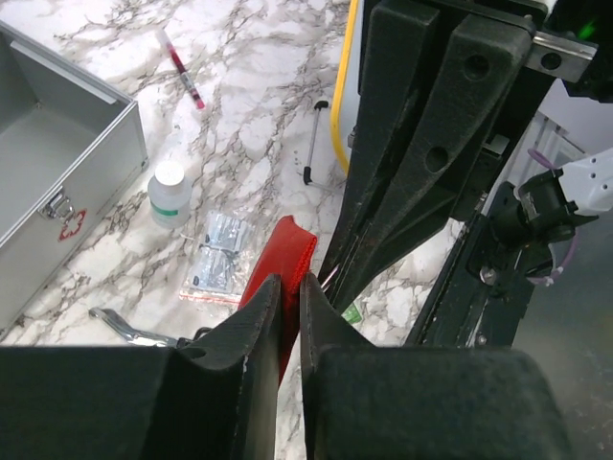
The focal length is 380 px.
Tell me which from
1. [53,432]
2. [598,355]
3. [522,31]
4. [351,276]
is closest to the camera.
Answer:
[53,432]

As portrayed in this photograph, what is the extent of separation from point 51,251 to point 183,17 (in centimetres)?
41.7

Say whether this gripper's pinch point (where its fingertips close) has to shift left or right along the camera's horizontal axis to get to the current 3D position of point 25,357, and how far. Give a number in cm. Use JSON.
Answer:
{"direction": "left", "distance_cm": 1.8}

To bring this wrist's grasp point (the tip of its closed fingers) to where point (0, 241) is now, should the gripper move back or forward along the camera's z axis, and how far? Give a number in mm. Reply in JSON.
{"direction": "forward", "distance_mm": 144}

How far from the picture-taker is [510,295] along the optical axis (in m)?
0.567

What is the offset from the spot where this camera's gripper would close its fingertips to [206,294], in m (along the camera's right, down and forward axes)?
(-0.114, 0.051, 0.290)

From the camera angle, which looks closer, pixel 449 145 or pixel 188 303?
pixel 449 145

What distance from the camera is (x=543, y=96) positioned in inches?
5.57

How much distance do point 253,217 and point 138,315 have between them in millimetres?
181

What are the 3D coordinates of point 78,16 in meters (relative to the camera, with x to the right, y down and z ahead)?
(-0.329, -0.309, 0.527)

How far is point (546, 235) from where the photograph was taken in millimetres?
497

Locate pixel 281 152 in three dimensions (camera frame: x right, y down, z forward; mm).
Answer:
(-41, -118, 543)

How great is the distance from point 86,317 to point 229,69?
39.9 cm

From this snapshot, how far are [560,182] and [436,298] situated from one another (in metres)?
0.218

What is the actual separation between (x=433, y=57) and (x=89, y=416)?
136mm

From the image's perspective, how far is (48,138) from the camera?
45.0 centimetres

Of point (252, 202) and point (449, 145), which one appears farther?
point (252, 202)

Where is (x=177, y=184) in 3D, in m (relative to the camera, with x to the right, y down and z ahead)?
(-0.134, -0.051, 0.379)

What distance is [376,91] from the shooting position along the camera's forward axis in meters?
0.137

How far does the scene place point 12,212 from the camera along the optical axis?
41.2 cm

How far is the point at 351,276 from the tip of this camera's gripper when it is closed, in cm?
2.7

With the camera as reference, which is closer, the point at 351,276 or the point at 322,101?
the point at 351,276

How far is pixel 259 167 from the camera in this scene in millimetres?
524

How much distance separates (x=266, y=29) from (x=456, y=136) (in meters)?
0.594

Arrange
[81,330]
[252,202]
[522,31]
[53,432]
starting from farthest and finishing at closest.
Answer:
[252,202] → [81,330] → [522,31] → [53,432]

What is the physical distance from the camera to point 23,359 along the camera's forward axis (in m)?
0.033

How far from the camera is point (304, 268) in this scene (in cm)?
14.5
